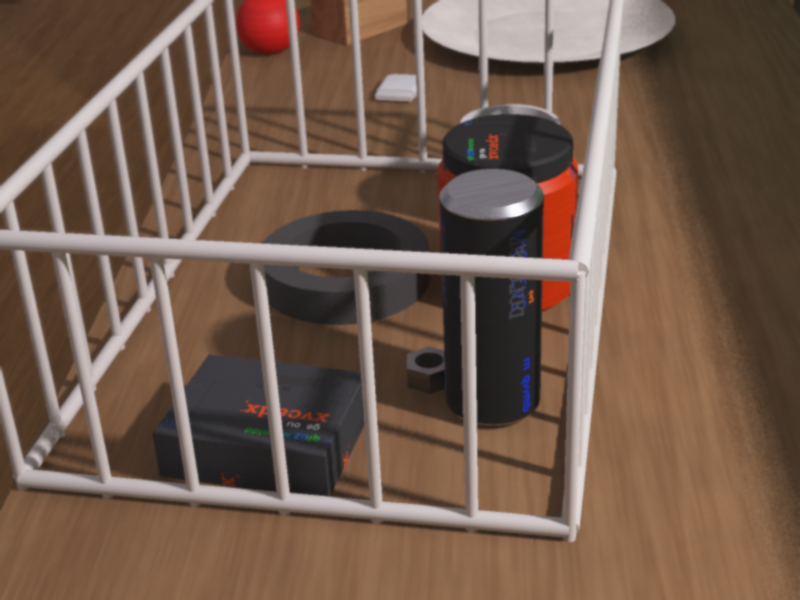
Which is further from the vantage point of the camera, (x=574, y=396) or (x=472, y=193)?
(x=472, y=193)

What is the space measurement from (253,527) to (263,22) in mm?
673

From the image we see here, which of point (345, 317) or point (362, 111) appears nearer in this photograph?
point (345, 317)

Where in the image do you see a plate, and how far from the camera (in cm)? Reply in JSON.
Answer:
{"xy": [527, 27], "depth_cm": 124.7}

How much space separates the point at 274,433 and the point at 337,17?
70.4 cm

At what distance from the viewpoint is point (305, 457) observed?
63.3cm

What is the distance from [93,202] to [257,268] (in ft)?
0.658

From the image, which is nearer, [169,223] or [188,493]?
[188,493]

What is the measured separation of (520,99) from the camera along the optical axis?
3.599 ft

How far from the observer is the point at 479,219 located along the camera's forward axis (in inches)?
24.54

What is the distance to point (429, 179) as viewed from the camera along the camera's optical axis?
3.170ft

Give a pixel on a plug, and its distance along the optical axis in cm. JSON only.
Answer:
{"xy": [397, 88], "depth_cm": 110.6}

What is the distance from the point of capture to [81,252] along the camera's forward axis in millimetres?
575

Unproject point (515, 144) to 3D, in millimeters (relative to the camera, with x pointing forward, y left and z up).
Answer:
(758, -69, 93)

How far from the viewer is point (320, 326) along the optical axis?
790mm

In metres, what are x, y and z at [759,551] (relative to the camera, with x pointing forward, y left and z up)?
(0.599, -0.170, -0.119)

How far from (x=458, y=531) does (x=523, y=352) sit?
0.105 m

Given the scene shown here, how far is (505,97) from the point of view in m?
1.102

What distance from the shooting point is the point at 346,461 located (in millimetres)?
669
